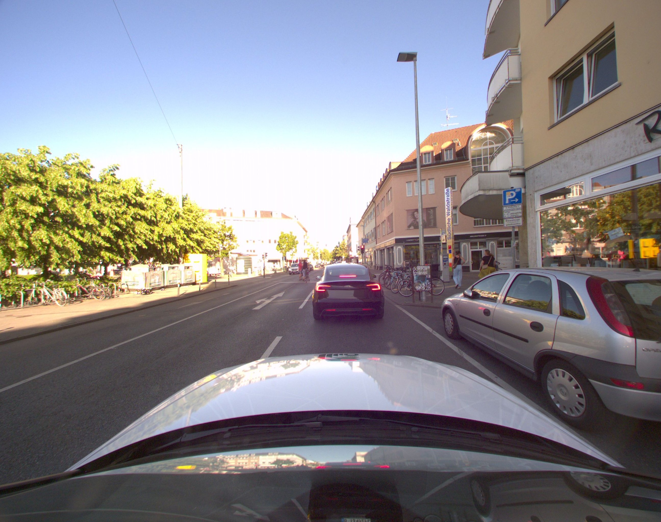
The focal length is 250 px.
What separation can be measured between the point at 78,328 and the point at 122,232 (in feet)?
29.9

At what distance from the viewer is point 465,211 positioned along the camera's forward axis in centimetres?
1208

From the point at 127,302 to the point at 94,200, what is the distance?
566 cm

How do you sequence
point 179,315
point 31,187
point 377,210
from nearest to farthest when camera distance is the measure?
point 179,315, point 31,187, point 377,210

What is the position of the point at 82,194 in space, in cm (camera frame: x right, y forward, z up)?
(-1218, 1191, 308)

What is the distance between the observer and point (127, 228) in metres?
13.9

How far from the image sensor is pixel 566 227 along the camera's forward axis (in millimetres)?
8199

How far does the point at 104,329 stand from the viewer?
6.42 m

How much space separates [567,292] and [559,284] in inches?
5.1

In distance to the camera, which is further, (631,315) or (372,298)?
(372,298)

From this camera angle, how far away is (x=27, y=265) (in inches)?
397

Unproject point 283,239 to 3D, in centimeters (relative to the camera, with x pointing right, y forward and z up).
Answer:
(-920, 4376, 351)

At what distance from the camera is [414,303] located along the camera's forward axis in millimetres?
8294

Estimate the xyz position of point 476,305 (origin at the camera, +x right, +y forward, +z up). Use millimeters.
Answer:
(2172, 3803, -694)

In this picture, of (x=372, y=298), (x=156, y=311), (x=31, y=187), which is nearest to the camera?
(x=372, y=298)

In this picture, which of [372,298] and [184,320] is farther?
[184,320]

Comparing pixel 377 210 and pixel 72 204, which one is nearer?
pixel 72 204

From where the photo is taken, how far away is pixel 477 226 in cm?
2450

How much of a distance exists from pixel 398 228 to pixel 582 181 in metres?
20.7

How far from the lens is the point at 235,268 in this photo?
141 ft

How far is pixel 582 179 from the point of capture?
666cm

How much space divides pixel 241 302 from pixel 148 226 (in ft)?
33.9

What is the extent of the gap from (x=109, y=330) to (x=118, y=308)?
4.46 meters
